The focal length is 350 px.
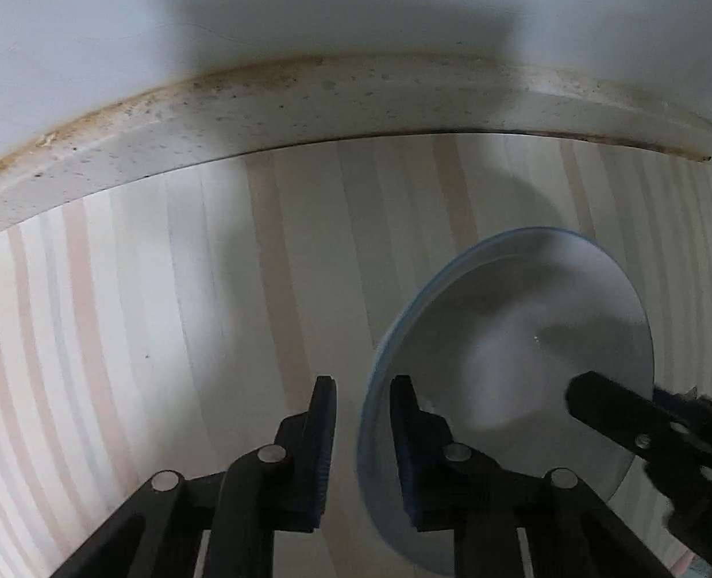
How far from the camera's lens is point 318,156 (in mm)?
136

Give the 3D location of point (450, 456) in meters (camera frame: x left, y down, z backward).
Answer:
(-0.022, 0.039, -0.073)

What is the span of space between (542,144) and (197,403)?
0.666ft

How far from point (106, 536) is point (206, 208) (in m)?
0.12

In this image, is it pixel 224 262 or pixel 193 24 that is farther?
pixel 224 262

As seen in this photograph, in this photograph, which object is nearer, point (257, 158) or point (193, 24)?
point (193, 24)

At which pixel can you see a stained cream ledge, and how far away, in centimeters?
[300, 111], 13.0 centimeters

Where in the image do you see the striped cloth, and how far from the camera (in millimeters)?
[99,335], 119 millimeters

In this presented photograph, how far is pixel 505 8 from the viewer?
0.10 m

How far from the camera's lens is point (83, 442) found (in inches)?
4.53

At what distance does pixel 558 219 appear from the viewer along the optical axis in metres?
0.15

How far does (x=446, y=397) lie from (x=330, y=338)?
0.06 metres

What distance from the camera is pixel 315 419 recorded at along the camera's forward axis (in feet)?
0.29

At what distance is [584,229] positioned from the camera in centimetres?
15.6

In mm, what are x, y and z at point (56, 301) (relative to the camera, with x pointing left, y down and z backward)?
(135, 5, -115)

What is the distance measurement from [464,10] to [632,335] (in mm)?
155

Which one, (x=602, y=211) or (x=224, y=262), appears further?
(x=602, y=211)

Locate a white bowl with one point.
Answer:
(519, 358)

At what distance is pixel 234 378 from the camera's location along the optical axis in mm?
128

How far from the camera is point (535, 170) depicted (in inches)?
5.96
